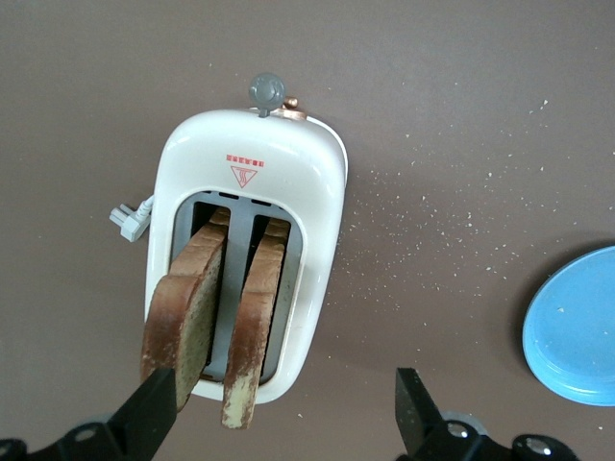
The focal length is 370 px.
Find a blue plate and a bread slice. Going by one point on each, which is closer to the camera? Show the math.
Blue plate: pixel (569, 327), depth ≈ 41.8 cm
Bread slice: pixel (253, 322), depth ≈ 19.5 cm
Compare the depths: 19.5 < 41.8
Closer to the camera: bread slice
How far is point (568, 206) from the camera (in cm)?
38.4
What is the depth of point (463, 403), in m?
0.469
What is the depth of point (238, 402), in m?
0.202
